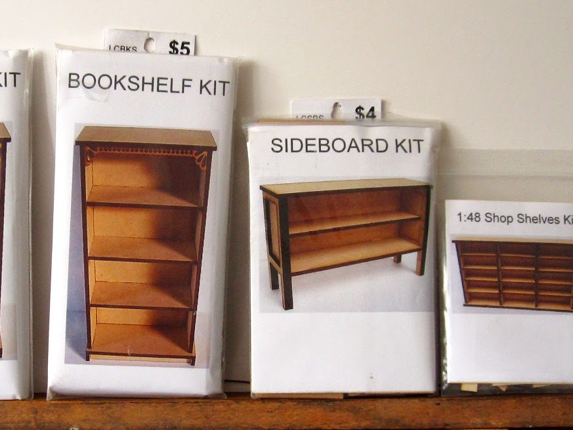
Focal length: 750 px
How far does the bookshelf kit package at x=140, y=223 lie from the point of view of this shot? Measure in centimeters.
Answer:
24.9
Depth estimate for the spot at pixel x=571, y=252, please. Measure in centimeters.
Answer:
25.6
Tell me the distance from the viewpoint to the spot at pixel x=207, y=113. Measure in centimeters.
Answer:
25.0
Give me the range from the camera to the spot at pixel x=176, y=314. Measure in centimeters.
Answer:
25.0
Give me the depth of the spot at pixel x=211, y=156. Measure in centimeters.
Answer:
24.9
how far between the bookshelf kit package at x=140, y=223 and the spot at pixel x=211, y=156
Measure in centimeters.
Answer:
3.2
